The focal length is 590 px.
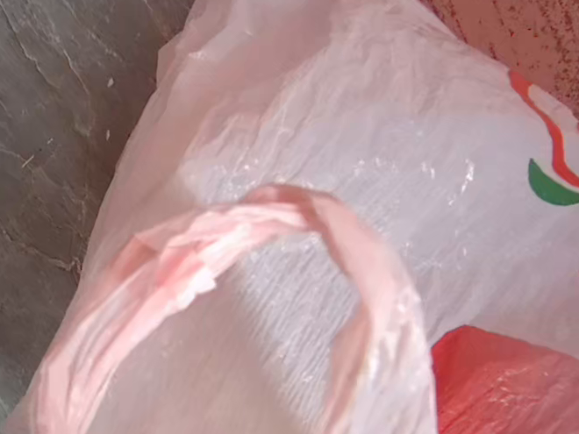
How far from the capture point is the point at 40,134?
0.271 m

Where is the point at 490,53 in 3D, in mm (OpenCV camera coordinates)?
(172, -141, 685)

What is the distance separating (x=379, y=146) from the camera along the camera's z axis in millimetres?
224

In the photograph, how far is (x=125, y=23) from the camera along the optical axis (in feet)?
1.113

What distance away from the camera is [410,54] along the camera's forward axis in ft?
0.784

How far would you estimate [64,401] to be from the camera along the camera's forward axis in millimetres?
85

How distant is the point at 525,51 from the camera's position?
677 mm

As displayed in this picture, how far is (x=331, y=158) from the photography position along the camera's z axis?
0.214m

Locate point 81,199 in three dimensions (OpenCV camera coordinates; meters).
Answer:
(-0.102, -0.009, 0.285)

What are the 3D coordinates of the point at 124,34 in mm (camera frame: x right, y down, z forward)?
(-93, -98, 337)

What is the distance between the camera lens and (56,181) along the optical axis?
0.898ft

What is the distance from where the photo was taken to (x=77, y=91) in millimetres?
297
